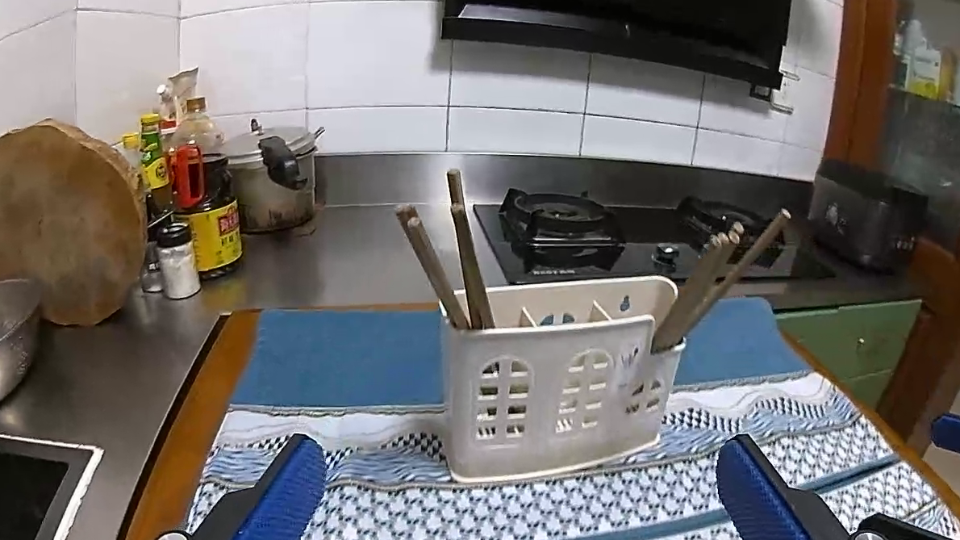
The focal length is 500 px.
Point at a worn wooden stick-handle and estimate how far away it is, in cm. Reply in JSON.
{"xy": [410, 220], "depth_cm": 26.1}
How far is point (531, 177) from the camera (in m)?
1.164
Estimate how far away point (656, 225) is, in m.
1.128
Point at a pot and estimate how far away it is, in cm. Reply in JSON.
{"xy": [271, 165], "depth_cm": 76.8}
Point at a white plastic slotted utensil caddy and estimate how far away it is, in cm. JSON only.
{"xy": [557, 388], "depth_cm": 35.5}
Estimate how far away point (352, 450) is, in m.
0.391
